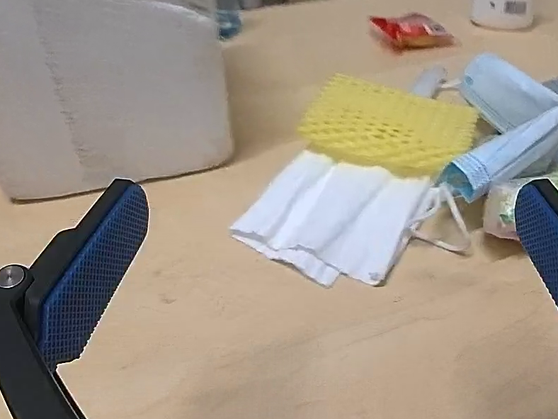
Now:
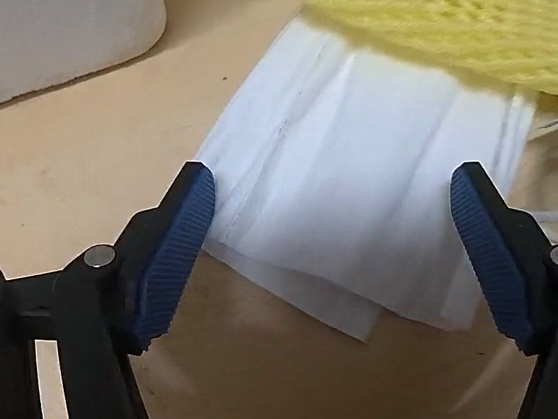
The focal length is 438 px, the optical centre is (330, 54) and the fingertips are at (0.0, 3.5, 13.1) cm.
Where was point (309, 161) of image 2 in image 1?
[306, 207]
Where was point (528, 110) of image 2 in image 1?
[432, 183]
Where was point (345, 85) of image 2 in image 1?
[329, 178]
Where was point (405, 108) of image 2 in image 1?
[359, 185]
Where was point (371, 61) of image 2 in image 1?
[344, 166]
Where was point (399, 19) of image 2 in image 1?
[351, 141]
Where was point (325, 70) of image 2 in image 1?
[319, 172]
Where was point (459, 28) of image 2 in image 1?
[383, 141]
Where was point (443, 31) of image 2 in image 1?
[375, 144]
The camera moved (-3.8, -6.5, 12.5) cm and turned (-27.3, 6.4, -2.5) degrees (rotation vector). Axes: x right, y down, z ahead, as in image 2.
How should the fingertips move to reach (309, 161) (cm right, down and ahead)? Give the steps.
Same point in image 1: (306, 207)
Lens distortion: small
Without the rotation = (306, 207) rotated by (27.3, -6.4, 2.5) degrees = (256, -10)
Shift in y = -10 - 161 = -171 px
Pixels from centre = -10 - 54 = -64 px
Depth = (focal length * move down - pixels from centre * move ahead) / shift = (438 * (-6.5) - (-64) * 12.5) / (-171) = (-2847 - (-800)) / (-171) = -2047 / (-171) = 12.0 cm
Right of the camera = (x - centre x) * depth / focal length = (309 - 330) * 12.0 / 438 = -0.6 cm
Down from the camera = (y - centre y) * depth / focal length = (161 - 54) * 12.0 / 438 = 2.9 cm
Offset = (right, down, depth) - fingertips = (-0.6, 2.9, 12.0) - (0.0, 3.5, 13.1) = (-0.6, -0.6, -1.1) cm
If I closed now, would that point be between the fingertips? yes
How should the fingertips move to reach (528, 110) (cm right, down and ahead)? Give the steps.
Same point in image 1: (432, 183)
Lens distortion: large, but it mostly cancels out here
Without the rotation = (432, 183) rotated by (27.3, -6.4, 2.5) degrees = (378, -28)
Shift in x = 378 - 528 = -150 px
Pixels from centre = 378 - 330 = 48 px
Depth = (focal length * move right - pixels from centre * move ahead) / shift = (438 * (-3.8) - 48 * 12.5) / (-150) = (-1664.4 - 600) / (-150) = -2264.4 / (-150) = 15.1 cm
Right of the camera ≈ 7.4 cm
Down from the camera ≈ 2.1 cm
Offset = (right, down, depth) - fingertips = (7.4, 2.1, 15.1) - (0.0, 3.5, 13.1) = (7.4, -1.4, 2.0) cm
If I closed now, would that point be between the fingertips? no
